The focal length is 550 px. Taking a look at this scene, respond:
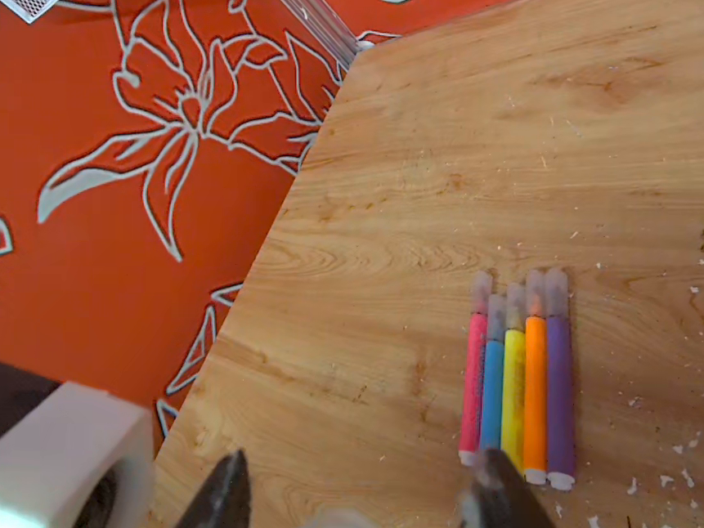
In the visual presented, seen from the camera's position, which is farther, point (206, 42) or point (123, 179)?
point (206, 42)

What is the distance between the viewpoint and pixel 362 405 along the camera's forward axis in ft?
1.60

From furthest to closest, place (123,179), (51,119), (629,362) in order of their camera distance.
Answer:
(123,179) → (51,119) → (629,362)

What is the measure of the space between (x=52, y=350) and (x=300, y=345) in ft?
0.90

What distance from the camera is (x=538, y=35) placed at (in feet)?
1.82

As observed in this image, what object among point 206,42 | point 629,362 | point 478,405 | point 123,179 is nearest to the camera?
point 629,362

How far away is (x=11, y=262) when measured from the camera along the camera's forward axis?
592mm

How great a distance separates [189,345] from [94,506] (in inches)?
25.05

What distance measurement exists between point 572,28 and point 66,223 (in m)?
0.58

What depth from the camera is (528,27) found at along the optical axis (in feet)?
1.88

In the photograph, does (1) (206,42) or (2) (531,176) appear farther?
(1) (206,42)

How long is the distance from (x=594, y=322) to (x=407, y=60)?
0.45 metres

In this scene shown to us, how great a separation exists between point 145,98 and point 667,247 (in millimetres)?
586

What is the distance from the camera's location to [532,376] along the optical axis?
38.1cm

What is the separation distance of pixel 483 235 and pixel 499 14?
11.68 inches

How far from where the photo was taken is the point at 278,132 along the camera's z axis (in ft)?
2.62

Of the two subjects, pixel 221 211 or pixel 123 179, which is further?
pixel 221 211

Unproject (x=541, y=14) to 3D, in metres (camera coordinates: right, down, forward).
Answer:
(0.210, -0.259, 0.568)

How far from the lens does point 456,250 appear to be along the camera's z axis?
497 millimetres

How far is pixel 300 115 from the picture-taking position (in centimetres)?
82.1

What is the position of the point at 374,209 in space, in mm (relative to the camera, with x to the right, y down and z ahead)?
(24, -59, 606)

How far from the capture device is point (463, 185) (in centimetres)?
52.7

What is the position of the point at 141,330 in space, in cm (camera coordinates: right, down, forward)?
(-25.3, 6.9, 68.8)
